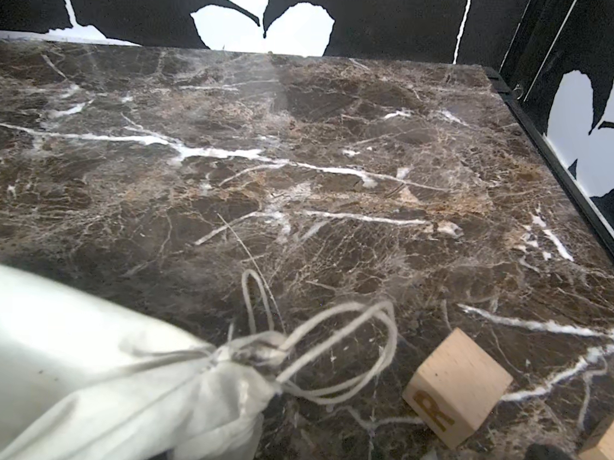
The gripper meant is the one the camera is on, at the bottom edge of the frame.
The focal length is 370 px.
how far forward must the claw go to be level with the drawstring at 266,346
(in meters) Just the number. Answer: 0.080
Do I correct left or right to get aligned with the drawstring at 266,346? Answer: left
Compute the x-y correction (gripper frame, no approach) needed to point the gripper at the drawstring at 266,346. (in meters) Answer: 0.038 to the left; 0.033 down
